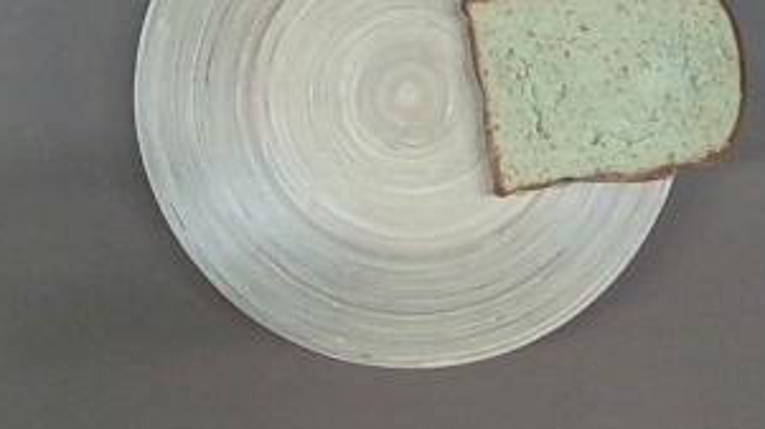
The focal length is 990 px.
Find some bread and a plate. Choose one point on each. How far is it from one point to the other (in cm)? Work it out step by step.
Bread: at (606, 85), depth: about 52.6 cm
Plate: at (336, 110), depth: about 57.3 cm
Difference across the image: about 14.9 cm
Depth difference = 57.3 - 52.6 = 4.7 cm
Distance = sqrt(difference across the image^2 + depth difference^2) = sqrt(14.9^2 + 4.7^2) = 15.6 cm
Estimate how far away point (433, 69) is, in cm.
57.0
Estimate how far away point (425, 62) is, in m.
0.569
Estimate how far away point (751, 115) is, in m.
0.577
